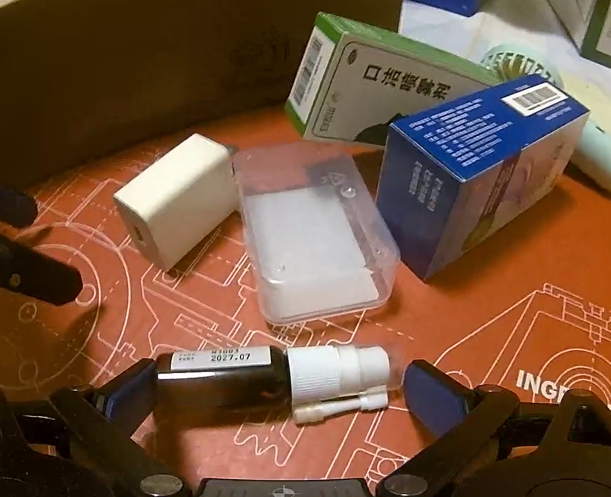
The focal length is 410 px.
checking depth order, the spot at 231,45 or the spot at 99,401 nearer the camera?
the spot at 99,401
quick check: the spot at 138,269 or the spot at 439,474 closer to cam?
the spot at 439,474
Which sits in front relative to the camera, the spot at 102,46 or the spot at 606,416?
the spot at 606,416
